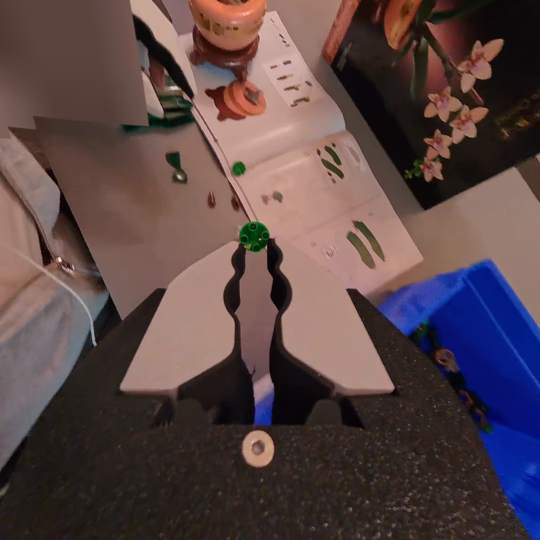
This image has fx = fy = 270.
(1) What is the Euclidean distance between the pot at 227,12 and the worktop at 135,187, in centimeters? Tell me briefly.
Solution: Looks like 20.1 cm.
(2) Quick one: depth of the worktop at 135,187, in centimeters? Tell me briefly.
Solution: The camera is 28.7 cm from the worktop at 135,187.
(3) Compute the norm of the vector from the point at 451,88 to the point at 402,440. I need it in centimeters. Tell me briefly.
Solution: approx 32.7 cm
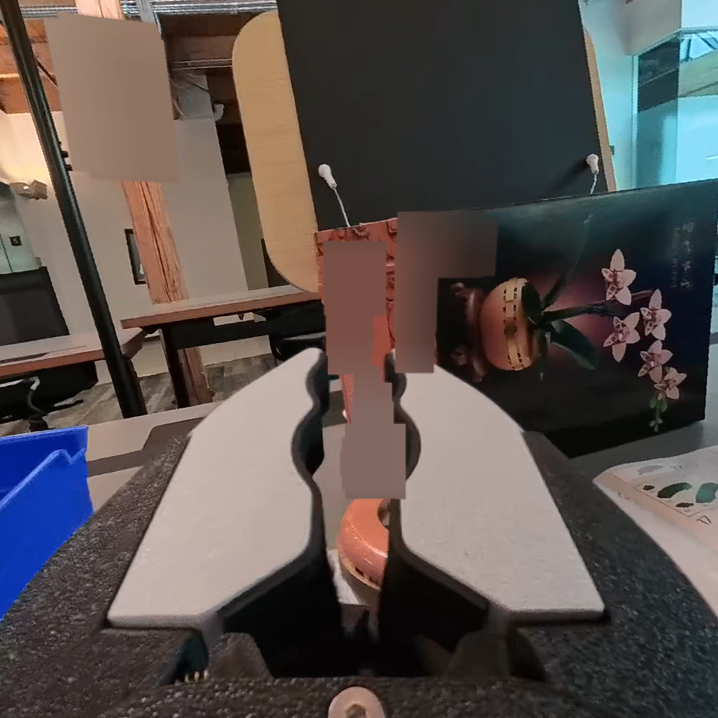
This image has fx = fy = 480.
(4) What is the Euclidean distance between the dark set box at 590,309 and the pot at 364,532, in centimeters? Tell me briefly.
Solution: Looks like 25.3 cm.
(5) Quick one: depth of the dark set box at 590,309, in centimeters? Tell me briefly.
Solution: The camera is 34.3 cm from the dark set box at 590,309.
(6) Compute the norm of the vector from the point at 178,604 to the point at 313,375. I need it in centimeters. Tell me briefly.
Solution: approx 6.0 cm
